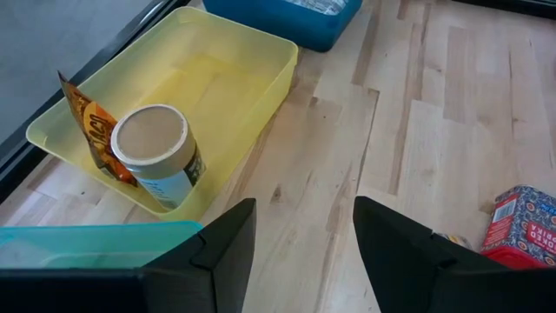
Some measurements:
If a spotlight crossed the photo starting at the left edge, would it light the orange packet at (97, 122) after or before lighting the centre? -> before
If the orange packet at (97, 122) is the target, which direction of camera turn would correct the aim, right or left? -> left
